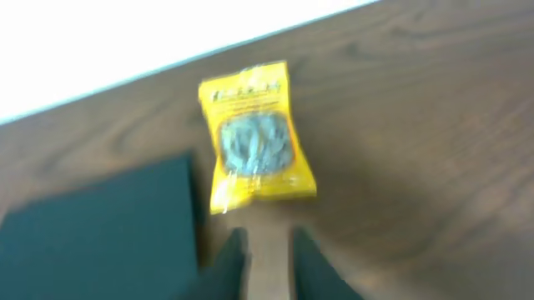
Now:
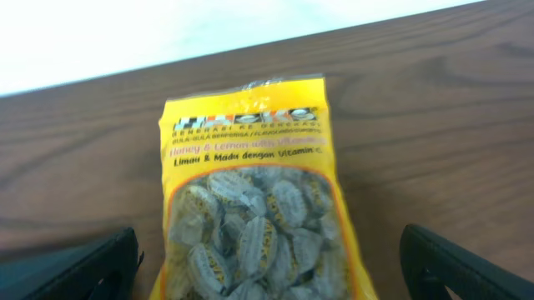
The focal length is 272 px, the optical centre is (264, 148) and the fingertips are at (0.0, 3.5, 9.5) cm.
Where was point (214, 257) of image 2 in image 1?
[237, 153]
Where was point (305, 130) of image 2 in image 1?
[275, 93]
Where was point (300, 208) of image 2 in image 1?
[273, 129]
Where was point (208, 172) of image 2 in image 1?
[230, 116]
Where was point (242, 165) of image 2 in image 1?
[245, 112]
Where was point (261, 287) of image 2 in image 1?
[258, 160]
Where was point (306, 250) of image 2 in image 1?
[276, 145]
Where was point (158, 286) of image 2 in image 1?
[217, 167]
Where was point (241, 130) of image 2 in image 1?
[243, 95]
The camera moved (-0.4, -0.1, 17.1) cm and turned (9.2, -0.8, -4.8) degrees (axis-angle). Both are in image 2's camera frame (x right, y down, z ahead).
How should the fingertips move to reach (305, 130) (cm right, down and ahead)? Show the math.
Same point in image 1: (275, 93)
Lens distortion: small
Without the rotation = (275, 93) rotated by (-9.2, 0.8, 4.8) degrees = (281, 139)
Disparity in x = 281 - 305 = -24 px
Pixels from centre = 281 - 264 = 17 px
Depth = (focal length × move right - pixels from centre × move ahead) / disparity = (272 × (-0.4) - 17 × 17.1) / (-24) = (-108.8 - 290.7) / (-24) = -399.5 / (-24) = 16.6 cm
Right of the camera = (x - centre x) × depth / focal length = (305 - 264) × 16.6 / 272 = 2.5 cm
Down from the camera = (y - centre y) × depth / focal length = (130 - 148) × 16.6 / 272 = -1.1 cm
Offset = (right, down, depth) - fingertips = (2.5, -1.1, 16.6) - (0.0, 3.5, 9.5) = (2.5, -4.6, 7.1) cm
Would the fingertips close on that exact spot? no
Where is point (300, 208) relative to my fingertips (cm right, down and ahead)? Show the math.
Same point in image 1: (273, 129)
Lens distortion: small
Without the rotation = (273, 129) rotated by (-9.2, 0.8, 4.8) degrees = (277, 174)
Disparity in y = 174 - 208 = -34 px
Pixels from centre = 174 - 148 = 26 px
Depth = (focal length × move down - pixels from centre × move ahead) / disparity = (272 × (-0.1) - 26 × 17.1) / (-34) = (-27.2 - 444.6) / (-34) = -471.8 / (-34) = 13.9 cm
Right of the camera = (x - centre x) × depth / focal length = (300 - 264) × 13.9 / 272 = 1.8 cm
Down from the camera = (y - centre y) × depth / focal length = (208 - 148) × 13.9 / 272 = 3.1 cm
Offset = (right, down, depth) - fingertips = (1.8, 3.1, 13.9) - (0.0, 3.5, 9.5) = (1.8, -0.4, 4.4) cm
Would the fingertips close on that exact spot? no
